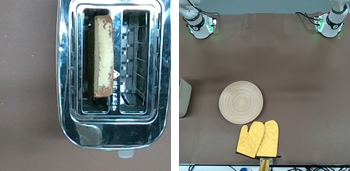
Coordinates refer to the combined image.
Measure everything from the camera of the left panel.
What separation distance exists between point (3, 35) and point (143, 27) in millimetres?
273

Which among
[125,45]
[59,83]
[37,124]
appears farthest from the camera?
[37,124]

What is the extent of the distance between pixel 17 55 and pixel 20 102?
91mm

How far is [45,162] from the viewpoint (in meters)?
0.630

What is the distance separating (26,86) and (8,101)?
0.149 ft

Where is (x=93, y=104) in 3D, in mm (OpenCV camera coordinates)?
(12, 26, 443)

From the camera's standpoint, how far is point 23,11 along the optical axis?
59.0 cm

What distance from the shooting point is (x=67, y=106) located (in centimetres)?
43.1

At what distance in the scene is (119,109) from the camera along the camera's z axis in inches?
17.09

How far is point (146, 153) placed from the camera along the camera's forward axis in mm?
626

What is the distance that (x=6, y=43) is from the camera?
599 mm

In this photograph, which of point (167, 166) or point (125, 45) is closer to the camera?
point (125, 45)

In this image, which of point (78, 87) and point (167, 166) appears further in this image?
point (167, 166)

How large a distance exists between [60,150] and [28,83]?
146 millimetres

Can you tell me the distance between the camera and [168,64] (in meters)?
0.423

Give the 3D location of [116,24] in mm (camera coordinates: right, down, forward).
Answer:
(41, -79, 416)

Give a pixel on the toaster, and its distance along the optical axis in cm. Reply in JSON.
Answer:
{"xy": [113, 55], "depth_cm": 38.8}

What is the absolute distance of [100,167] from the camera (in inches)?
24.84
